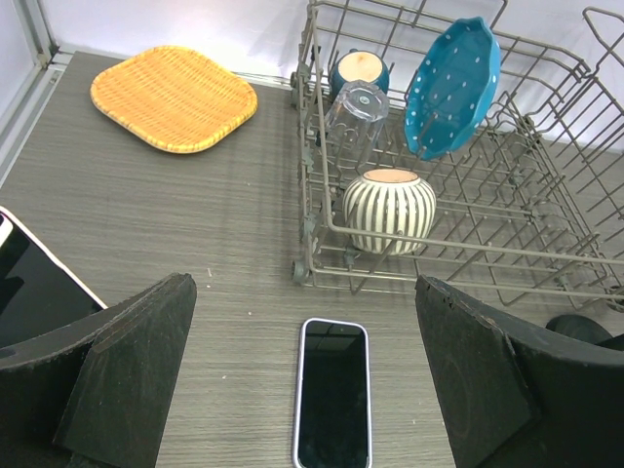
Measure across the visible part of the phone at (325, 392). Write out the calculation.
True span ~ 7.5 cm
Endpoints: (297, 392), (370, 392)
Span in pixels = 370 - 297 = 73 px
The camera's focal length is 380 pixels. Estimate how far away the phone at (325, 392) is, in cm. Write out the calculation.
Distance = focal length * true span / span in pixels = 380 * 7.5 / 73 = 39.0 cm
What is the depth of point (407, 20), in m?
0.61
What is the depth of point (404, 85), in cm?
70.0
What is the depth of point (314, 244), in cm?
38.4
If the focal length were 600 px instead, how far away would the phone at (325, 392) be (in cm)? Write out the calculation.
Distance = focal length * true span / span in pixels = 600 * 7.5 / 73 = 61.6 cm
